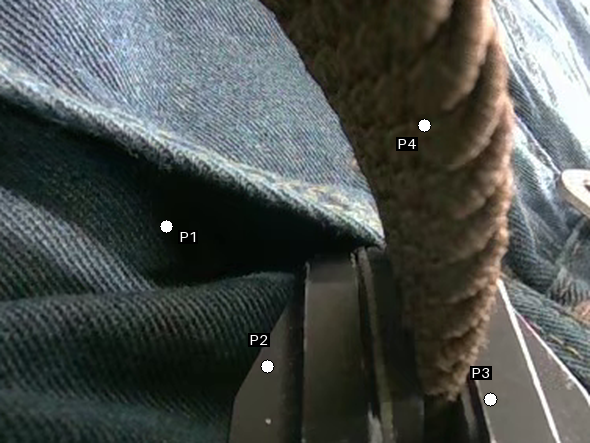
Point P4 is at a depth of 5.3 centimetres.
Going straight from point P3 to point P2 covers 2.4 centimetres.
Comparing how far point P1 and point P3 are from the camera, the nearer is point P3.
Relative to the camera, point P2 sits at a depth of 6.8 centimetres.
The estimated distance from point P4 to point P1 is 4.6 centimetres.
